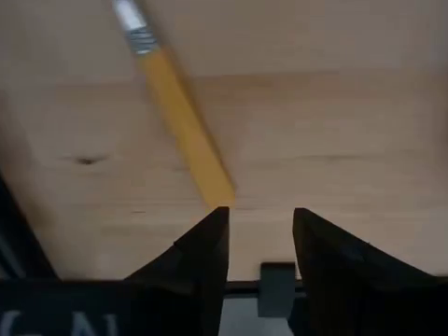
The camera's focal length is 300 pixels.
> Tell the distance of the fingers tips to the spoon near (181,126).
Close to 7.6 cm.
